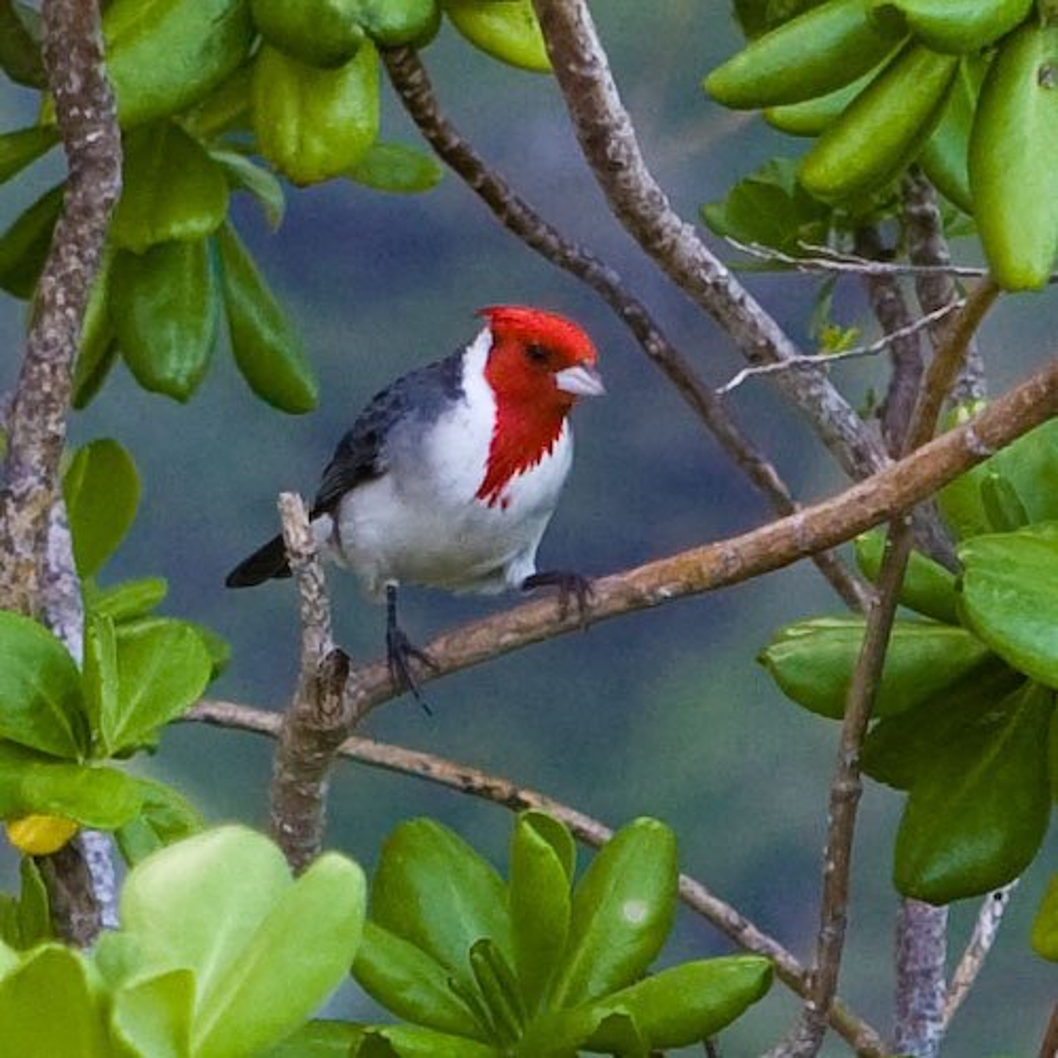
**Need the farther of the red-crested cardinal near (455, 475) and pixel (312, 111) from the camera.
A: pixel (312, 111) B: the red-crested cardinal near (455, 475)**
B

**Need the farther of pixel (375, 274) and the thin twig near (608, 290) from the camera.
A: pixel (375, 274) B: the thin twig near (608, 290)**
A

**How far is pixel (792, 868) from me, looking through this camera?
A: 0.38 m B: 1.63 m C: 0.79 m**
B

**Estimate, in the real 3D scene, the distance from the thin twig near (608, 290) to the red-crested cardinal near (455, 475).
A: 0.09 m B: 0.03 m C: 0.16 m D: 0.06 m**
C

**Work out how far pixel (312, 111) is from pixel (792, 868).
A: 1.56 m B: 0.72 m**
B

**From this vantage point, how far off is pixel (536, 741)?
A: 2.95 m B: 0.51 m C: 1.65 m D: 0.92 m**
C

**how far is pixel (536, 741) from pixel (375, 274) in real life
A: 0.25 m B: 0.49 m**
A

